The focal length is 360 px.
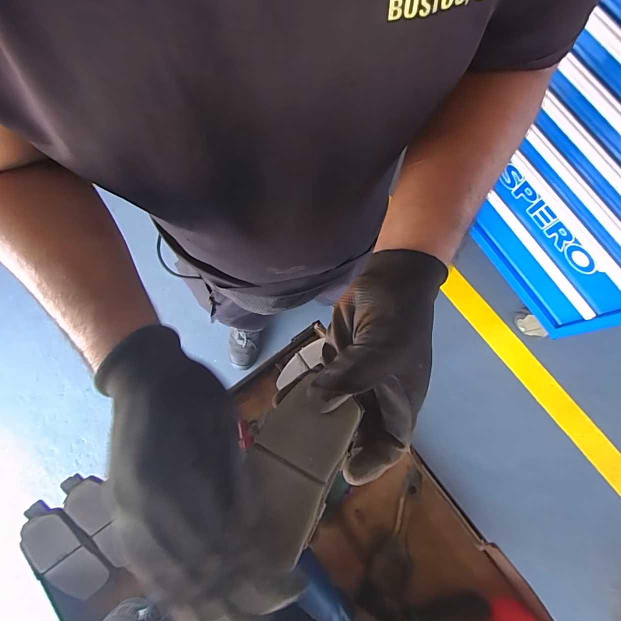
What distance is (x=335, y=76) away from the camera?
7.69 inches

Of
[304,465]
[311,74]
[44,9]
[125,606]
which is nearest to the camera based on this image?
[44,9]

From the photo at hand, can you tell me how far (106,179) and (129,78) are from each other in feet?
0.303

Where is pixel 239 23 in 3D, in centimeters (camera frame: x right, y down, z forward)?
(-3.2, -13.1, 16.4)

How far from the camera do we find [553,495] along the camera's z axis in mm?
1354

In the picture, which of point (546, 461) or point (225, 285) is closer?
point (225, 285)

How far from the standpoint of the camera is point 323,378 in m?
0.232

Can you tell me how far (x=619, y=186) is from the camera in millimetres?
760

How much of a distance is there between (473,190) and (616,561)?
1.686 m

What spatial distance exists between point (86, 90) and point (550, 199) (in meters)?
1.052

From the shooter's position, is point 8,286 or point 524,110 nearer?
point 524,110

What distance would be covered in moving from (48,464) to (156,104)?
1.513 metres

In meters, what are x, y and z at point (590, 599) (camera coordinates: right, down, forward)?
(0.972, 1.004, 1.245)

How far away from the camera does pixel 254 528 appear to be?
20.0 centimetres

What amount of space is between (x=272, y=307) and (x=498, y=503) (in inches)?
55.33

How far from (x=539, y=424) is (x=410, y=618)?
4.226 ft

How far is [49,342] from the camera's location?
131.8cm

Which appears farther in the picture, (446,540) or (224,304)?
(224,304)

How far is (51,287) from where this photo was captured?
0.842 ft

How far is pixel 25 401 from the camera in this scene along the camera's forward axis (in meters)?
1.289

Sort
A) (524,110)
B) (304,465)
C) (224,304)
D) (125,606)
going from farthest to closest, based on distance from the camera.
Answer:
(224,304), (125,606), (524,110), (304,465)

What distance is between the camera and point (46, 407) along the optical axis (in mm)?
1293

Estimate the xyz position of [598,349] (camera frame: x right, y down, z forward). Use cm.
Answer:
(138.8, 18.9, 172.8)
